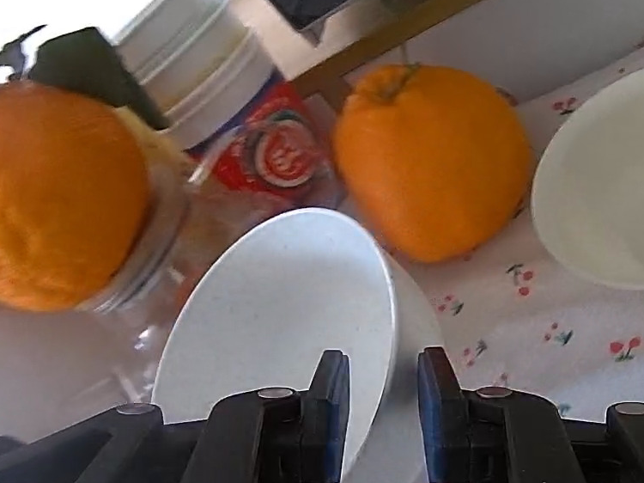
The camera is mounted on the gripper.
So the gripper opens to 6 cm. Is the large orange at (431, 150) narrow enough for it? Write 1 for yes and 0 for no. 0
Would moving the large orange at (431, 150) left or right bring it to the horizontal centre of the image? Left
